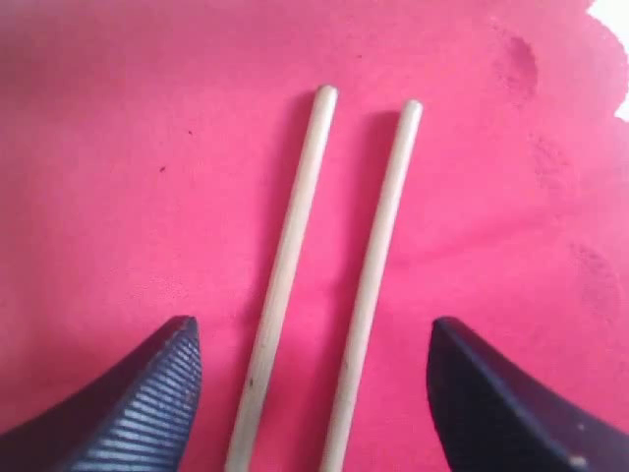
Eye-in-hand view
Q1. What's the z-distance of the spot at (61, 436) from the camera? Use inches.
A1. Depth: 2.7 in.

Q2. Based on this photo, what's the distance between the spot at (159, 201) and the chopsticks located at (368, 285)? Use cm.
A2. Estimated: 6.8 cm.

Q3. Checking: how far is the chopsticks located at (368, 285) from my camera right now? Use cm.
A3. Estimated at 14.6 cm.

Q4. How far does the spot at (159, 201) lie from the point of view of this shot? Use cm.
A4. Looks like 14.7 cm.

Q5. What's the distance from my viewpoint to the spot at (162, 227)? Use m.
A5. Estimated at 0.146 m.

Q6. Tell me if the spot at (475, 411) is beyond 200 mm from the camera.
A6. no

